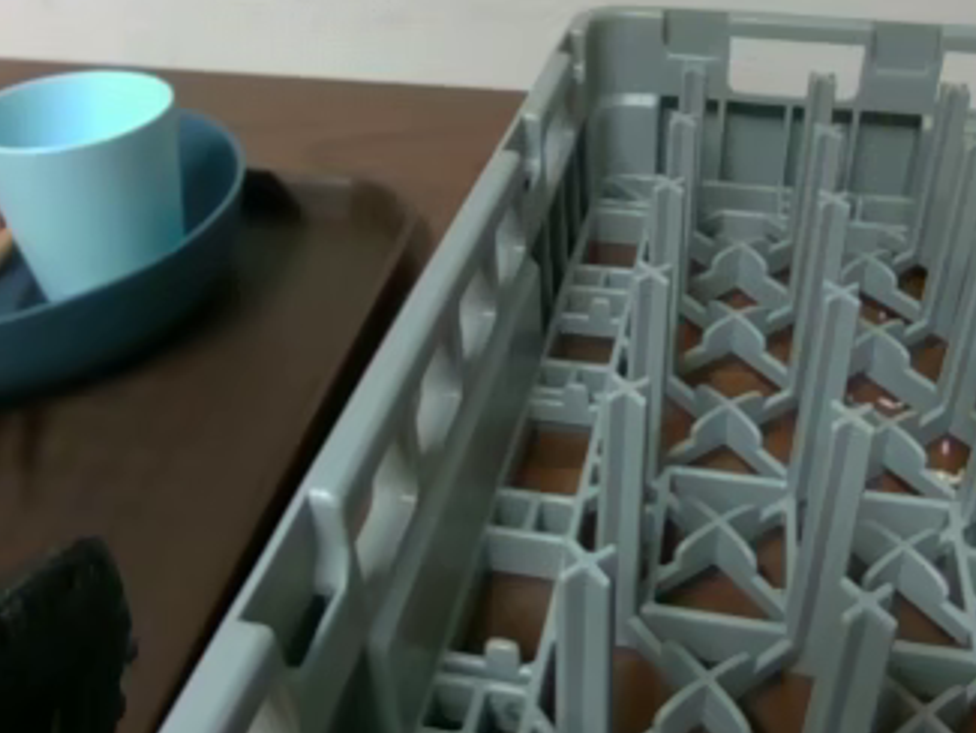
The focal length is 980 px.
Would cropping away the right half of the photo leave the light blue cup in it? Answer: yes
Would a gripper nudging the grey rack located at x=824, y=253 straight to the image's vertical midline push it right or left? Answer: left
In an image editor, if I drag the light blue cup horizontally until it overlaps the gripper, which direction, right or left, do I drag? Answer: right
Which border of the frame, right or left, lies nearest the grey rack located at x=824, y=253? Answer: right
